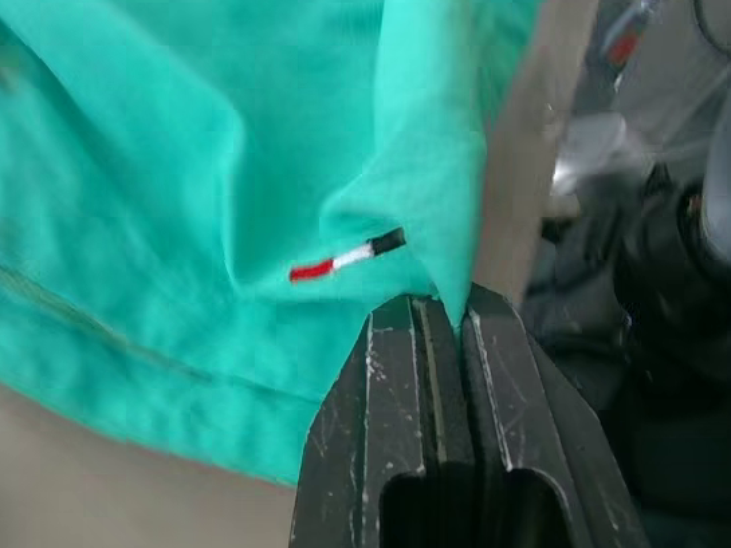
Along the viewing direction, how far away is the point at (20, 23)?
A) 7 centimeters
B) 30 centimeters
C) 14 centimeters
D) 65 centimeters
C)

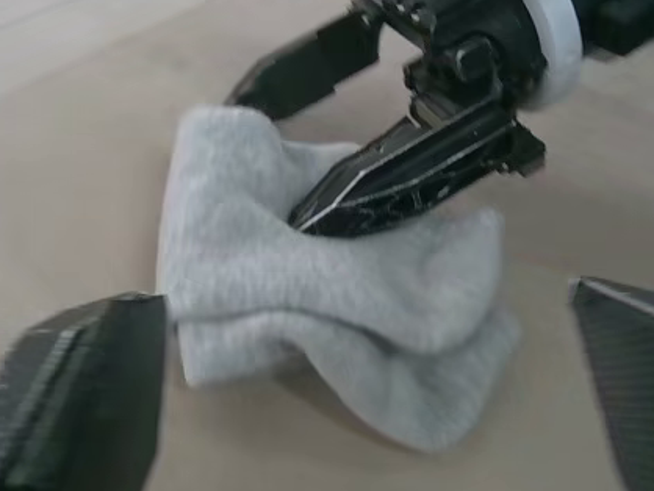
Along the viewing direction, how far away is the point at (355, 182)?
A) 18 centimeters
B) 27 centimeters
A)

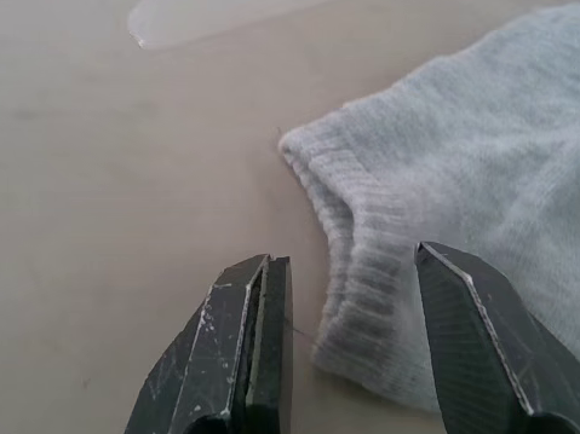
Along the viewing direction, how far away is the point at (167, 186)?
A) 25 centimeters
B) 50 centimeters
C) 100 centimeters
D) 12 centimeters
D)

